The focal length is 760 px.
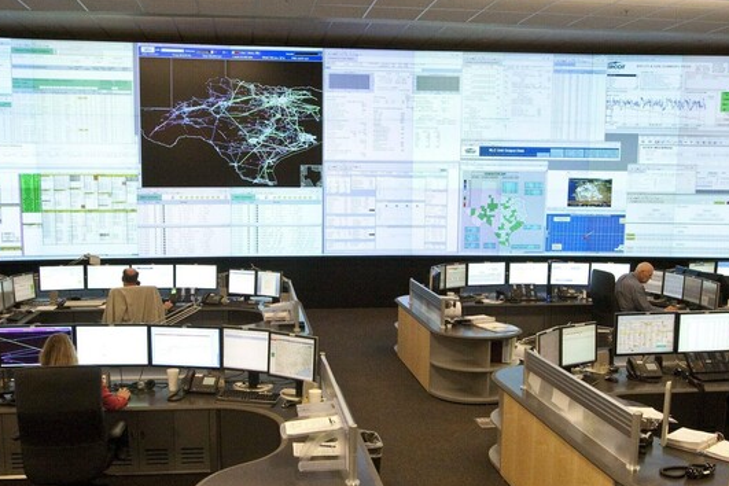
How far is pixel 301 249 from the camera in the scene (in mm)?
9699

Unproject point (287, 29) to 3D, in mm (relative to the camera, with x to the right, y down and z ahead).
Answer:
(-909, -2492, 9101)

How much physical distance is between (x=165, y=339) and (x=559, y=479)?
2536mm

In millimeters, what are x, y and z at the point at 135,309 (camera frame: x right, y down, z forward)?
(-1985, 581, 6525)

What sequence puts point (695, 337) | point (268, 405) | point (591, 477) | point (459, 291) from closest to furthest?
point (591, 477) < point (268, 405) < point (695, 337) < point (459, 291)

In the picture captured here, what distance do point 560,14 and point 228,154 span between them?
4156 millimetres

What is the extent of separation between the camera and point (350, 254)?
9.78 metres

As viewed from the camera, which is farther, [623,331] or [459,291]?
[459,291]

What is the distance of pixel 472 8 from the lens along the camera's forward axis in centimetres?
737

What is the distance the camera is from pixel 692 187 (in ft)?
33.1

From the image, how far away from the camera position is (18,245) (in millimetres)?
8795

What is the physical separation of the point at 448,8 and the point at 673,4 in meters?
2.01

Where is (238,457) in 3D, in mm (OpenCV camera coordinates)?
(-832, 1414, 4917)

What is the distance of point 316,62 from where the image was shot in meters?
9.44

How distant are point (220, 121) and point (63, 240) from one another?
2337 millimetres

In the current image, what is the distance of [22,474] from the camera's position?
15.8 feet

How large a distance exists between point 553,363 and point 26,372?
10.5 ft

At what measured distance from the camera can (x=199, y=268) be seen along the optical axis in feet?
26.1

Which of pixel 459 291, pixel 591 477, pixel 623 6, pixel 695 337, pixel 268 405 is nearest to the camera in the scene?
pixel 591 477

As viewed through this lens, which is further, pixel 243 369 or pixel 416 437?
pixel 416 437

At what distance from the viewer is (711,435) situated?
3.73 meters

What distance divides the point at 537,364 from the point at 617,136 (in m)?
6.25
